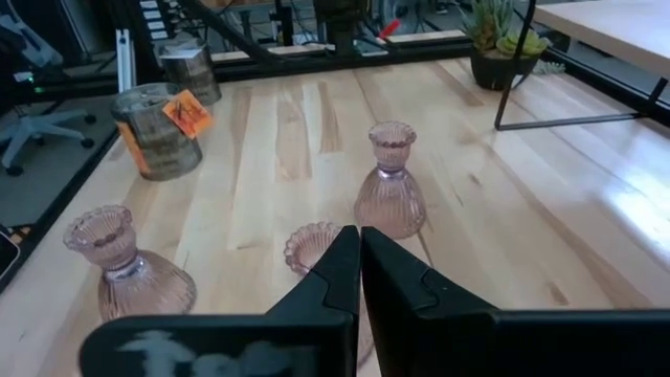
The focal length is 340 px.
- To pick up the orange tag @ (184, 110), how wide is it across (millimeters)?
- Somewhere near 45 millimeters.
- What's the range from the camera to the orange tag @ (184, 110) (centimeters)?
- Close to 37.6 centimeters.
